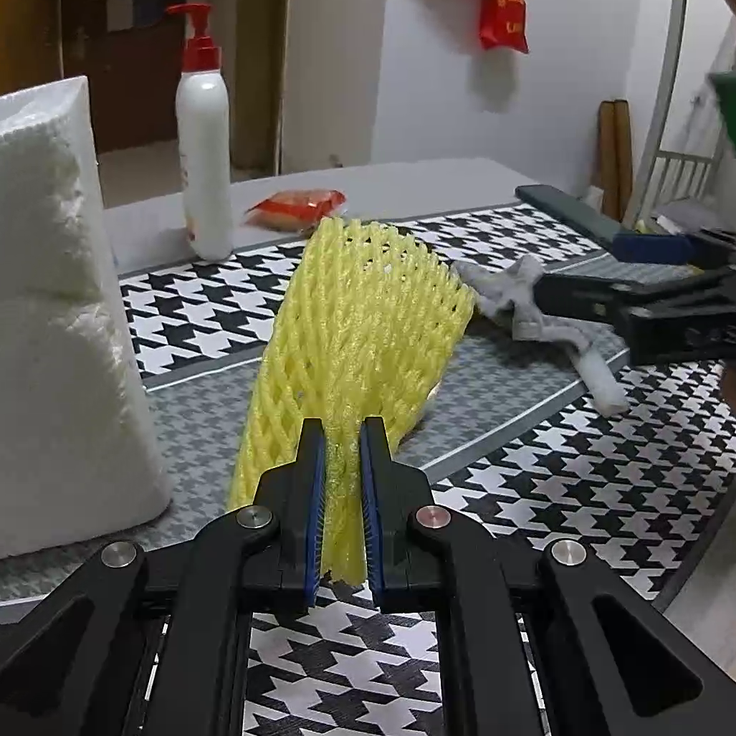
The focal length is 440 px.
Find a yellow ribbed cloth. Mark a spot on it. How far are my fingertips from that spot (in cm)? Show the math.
Where the fingertips would meet: at (340, 431), depth ≈ 13.1 cm
Yellow ribbed cloth: at (371, 320), depth ≈ 13.3 cm
Forward = object depth − fingertip depth = 13.3 − 13.1 = 0.2 cm
Right of the fingertips ≈ 1.0 cm
Down from the fingertips ≈ -3.4 cm
Distance = √(forward² + right² + down²) = √(0.2² + 1.0² + (-3.4)²) = 3.5 cm
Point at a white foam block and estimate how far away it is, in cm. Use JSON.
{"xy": [36, 431], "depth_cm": 11.1}
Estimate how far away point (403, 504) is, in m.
0.08
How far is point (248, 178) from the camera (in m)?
2.64
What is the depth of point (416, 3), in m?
1.13
